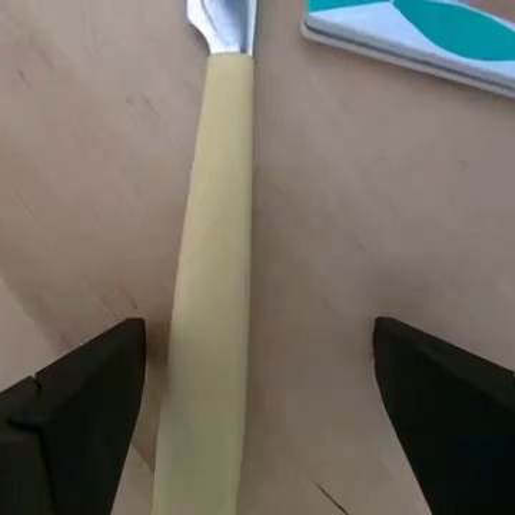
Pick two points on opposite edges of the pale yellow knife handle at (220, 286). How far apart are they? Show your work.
True span ≈ 1.6 cm
Opposite edges: (176, 282), (249, 289)
Span in the image = sqrt((249 - 176)^2 + (289 - 282)^2) = 73 px
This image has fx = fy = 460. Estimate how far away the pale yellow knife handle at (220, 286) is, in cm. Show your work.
Depth = focal length * true span / span in the image = 460 * 1.6 / 73 = 10.1 cm
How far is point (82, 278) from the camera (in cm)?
11.1
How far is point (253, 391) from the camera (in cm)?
11.0
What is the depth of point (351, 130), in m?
0.104
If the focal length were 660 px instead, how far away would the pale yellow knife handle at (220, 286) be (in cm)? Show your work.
Depth = focal length * true span / span in the image = 660 * 1.6 / 73 = 14.5 cm
